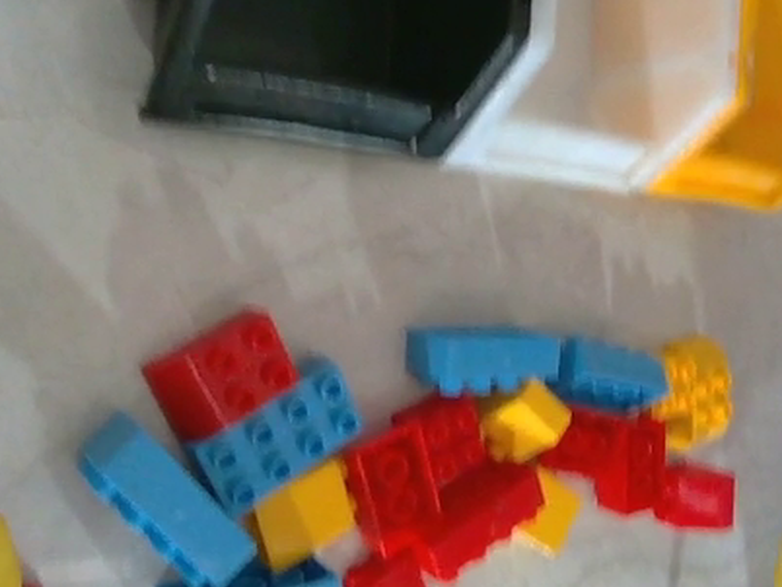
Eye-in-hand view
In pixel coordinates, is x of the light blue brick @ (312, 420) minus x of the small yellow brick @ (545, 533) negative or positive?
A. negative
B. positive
A. negative
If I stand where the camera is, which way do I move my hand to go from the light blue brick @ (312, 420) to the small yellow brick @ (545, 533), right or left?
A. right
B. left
A. right
